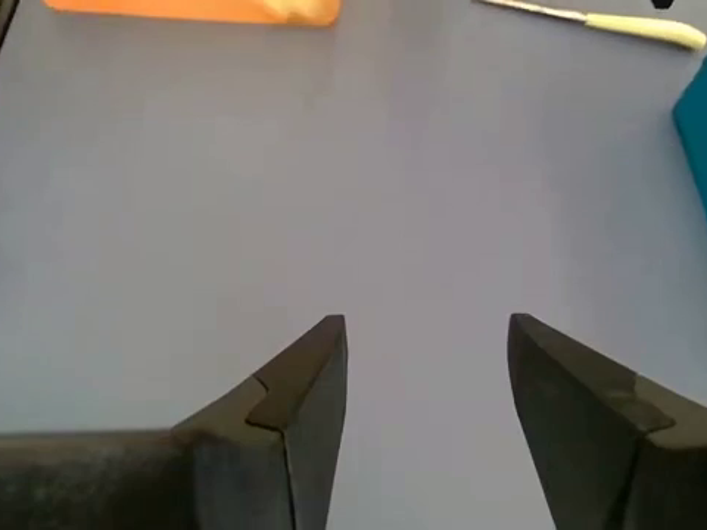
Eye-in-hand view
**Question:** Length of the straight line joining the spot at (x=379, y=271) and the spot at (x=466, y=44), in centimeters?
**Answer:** 22.5cm

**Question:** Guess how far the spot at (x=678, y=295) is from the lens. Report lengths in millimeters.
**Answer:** 319mm

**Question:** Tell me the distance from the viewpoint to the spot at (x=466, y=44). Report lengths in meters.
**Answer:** 0.399m

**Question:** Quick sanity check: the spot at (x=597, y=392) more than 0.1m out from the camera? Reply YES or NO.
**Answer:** NO

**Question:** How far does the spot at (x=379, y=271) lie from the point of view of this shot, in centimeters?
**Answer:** 31.6cm

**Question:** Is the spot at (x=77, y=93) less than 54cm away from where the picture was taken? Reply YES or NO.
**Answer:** YES

